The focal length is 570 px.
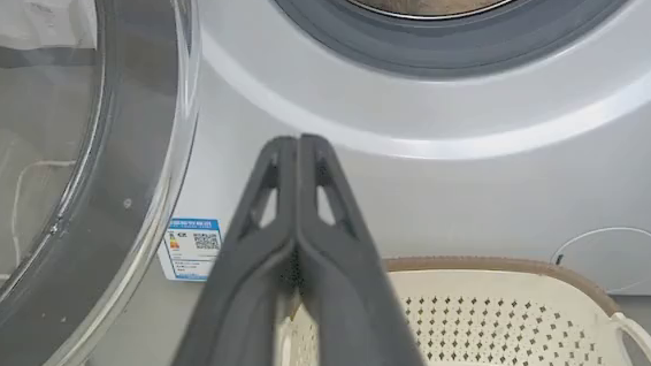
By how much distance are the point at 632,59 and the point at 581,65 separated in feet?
0.133

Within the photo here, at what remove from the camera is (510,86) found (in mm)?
501

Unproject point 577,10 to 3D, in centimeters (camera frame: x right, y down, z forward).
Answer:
(20.5, -13.9, 44.8)

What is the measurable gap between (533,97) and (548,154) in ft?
0.196

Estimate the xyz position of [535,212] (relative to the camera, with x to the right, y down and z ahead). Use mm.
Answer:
(212, 29, 583)

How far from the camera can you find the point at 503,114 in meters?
0.520

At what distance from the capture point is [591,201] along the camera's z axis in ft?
1.861

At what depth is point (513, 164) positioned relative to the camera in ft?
1.766

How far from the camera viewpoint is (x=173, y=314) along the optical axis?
2.298 ft

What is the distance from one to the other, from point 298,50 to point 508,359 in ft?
1.299

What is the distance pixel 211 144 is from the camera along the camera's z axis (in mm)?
540

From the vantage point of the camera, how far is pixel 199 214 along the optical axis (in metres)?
0.617

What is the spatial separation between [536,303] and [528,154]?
0.150 m

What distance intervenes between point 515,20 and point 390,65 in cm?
11.6

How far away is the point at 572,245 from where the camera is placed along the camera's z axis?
0.614 m

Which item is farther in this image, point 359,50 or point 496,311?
point 496,311

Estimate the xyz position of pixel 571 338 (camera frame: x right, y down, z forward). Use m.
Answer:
(0.235, 0.149, 0.565)

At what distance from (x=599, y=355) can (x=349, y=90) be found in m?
0.329

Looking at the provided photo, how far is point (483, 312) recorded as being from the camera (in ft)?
1.951
